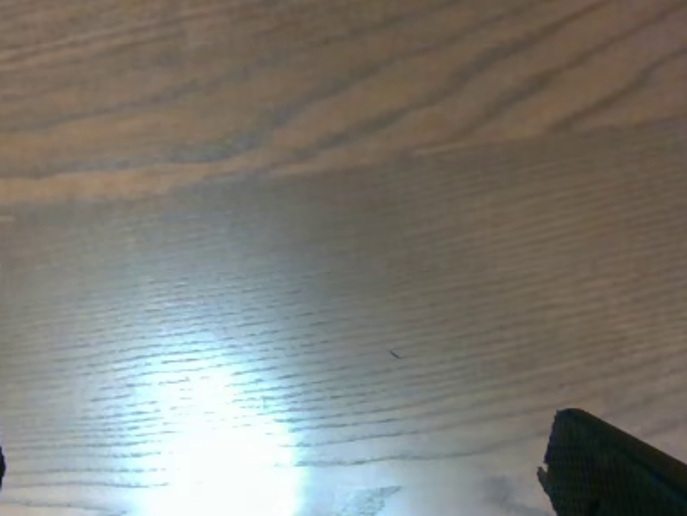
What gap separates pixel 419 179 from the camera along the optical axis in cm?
29.4

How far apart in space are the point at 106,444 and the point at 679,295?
316 mm

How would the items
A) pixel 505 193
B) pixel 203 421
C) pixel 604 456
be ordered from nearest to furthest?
pixel 604 456
pixel 505 193
pixel 203 421

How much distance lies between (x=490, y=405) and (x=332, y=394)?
84mm

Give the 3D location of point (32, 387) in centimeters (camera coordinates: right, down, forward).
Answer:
(-17.9, 7.5, 31.1)

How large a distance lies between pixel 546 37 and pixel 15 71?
266 millimetres

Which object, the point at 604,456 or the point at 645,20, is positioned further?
the point at 645,20

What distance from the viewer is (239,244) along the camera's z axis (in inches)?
11.73

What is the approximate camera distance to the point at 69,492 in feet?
1.066

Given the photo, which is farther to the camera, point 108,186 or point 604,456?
point 108,186

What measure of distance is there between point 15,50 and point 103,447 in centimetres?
22.5

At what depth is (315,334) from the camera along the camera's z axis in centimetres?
30.9

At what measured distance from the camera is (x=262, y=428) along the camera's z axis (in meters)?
0.319

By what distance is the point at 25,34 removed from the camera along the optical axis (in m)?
0.272

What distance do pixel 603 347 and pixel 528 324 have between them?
4.0cm

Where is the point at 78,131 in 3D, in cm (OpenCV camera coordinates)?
(-13.9, -6.6, 28.3)

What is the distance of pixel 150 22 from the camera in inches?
10.78

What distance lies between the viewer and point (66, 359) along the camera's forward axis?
1.012 ft

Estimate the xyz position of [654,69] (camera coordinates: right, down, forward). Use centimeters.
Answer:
(14.4, -8.9, 28.7)

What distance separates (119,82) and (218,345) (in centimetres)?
14.8

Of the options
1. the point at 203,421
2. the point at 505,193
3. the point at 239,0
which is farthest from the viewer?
the point at 203,421

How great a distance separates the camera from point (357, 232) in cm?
29.8

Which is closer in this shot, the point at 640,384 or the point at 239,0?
the point at 239,0
